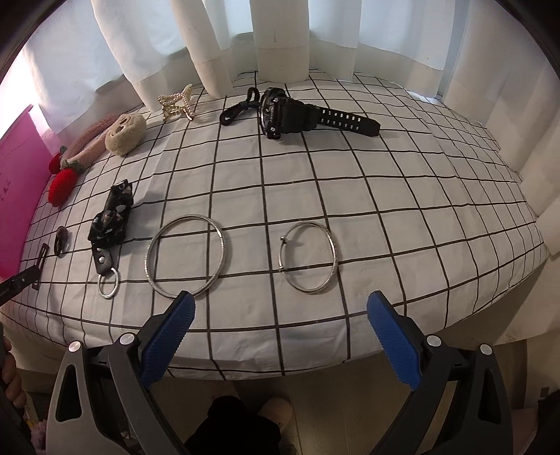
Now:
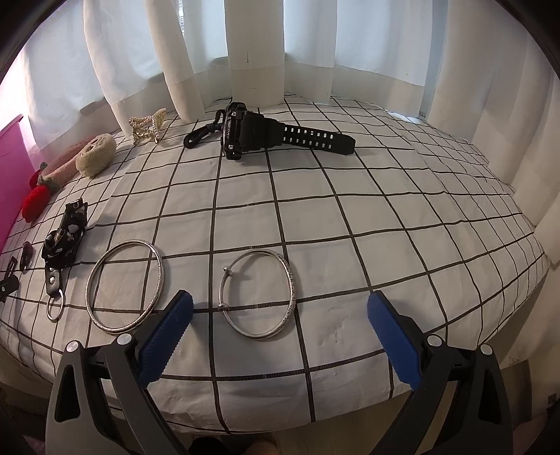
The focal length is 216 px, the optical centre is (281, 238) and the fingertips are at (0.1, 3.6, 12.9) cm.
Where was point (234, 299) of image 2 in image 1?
[290, 262]
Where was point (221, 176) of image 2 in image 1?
[264, 154]
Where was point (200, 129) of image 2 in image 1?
[234, 106]
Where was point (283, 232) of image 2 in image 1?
[325, 207]
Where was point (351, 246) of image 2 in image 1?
[377, 221]
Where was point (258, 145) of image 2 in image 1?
[298, 128]
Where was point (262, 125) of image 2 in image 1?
[302, 112]
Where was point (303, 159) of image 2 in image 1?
[335, 140]
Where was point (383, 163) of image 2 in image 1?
[403, 146]
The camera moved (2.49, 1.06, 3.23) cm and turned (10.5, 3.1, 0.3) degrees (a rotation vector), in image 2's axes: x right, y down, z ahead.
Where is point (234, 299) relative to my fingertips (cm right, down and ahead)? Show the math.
Match in image 1: (290, 262)
Lens distortion: small
Without the rotation = (290, 262) rotated by (-10.5, -3.1, -0.3) degrees = (279, 303)
Parallax in x = 279 - 234 = 45 px
Pixels from centre = 279 - 281 = -2 px
Depth = (focal length * move right - pixels from centre * move ahead) / parallax = (216 * 2.49 - (-2) * 3.23) / 45 = (537.84 - (-6.46)) / 45 = 544.3 / 45 = 12.1 cm
Right of the camera: about -2.7 cm
Down from the camera: about 3.6 cm
Offset = (right, down, depth) - fingertips = (-2.7, 3.6, 12.1) - (0.1, 3.6, 12.9) = (-2.8, 0.0, -0.8) cm
Is that point where the fingertips would close? maybe
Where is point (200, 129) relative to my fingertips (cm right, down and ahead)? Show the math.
Match in image 1: (234, 106)
Lens distortion: too large to triangulate
Estimated depth: about 22.4 cm
Right of the camera: about -9.8 cm
Down from the camera: about -13.2 cm
Offset = (right, down, depth) - fingertips = (-9.8, -13.2, 22.4) - (0.1, 3.6, 12.9) = (-9.9, -16.8, 9.5) cm
Is that point where the fingertips would close? no
